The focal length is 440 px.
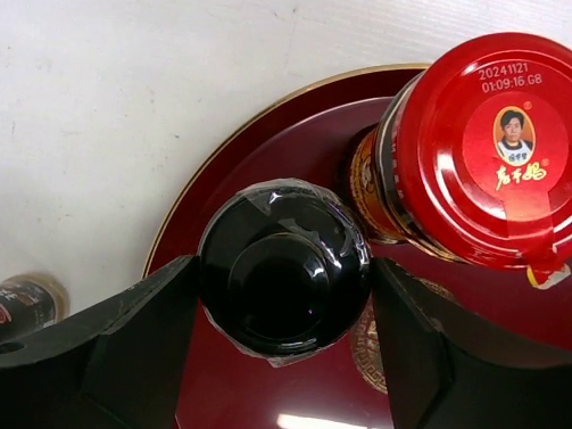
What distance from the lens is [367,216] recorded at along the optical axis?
0.644 ft

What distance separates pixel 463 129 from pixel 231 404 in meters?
0.202

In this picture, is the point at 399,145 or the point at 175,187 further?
the point at 175,187

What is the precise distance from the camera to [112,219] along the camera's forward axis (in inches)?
9.83

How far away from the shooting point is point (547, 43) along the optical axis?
0.391ft

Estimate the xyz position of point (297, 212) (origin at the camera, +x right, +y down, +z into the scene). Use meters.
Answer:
(0.004, -0.001, 0.136)

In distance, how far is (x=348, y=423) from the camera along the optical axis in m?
0.253

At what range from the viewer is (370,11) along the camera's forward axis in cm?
25.6

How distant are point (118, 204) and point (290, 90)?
116 mm

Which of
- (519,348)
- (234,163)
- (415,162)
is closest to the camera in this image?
(519,348)

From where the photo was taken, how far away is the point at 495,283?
0.256 metres

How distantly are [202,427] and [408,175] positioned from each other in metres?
0.201

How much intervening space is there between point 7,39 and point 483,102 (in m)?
0.253

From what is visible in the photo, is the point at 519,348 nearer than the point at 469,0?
Yes

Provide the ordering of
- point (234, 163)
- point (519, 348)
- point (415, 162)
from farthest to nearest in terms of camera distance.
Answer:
point (234, 163), point (415, 162), point (519, 348)

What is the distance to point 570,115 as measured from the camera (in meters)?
0.118

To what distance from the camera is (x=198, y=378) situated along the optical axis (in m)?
0.249

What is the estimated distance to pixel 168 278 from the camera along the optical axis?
123 mm

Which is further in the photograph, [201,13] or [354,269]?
[201,13]

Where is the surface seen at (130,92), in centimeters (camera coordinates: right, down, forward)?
(-8.7, -6.8, 25.0)

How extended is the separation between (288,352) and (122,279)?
14.8cm

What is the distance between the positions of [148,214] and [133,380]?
16.6 centimetres

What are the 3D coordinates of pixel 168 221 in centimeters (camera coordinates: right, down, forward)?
(-5.9, 0.3, 22.4)
